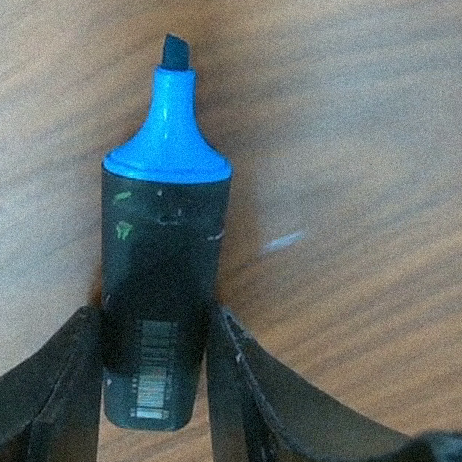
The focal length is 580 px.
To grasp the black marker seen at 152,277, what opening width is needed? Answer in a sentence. The width of the black marker seen at 152,277 is 27 mm.
